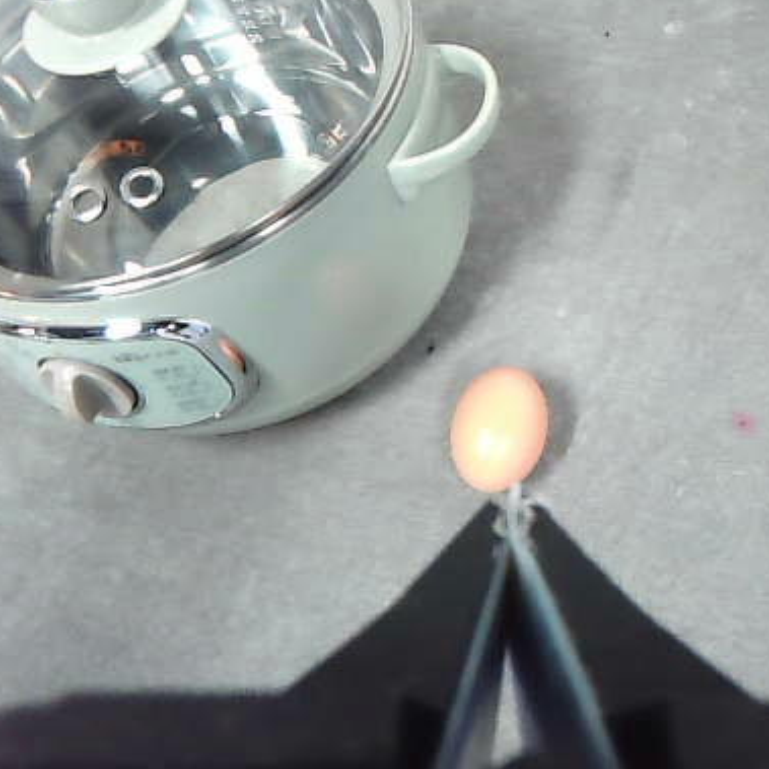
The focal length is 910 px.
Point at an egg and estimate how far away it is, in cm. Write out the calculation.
Location: (500, 429)
Edge pixels: (500, 368), (500, 492)
Size in the image = 492 - 368 = 124 px
Actual size ~ 5.6 cm
Depth = focal length * actual size / size in the image = 910 * 5.6 / 124 = 41.1 cm
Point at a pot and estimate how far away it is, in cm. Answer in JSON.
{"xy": [260, 299], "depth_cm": 35.9}
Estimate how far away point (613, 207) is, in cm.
49.4
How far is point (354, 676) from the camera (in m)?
0.081
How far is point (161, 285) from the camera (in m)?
0.335
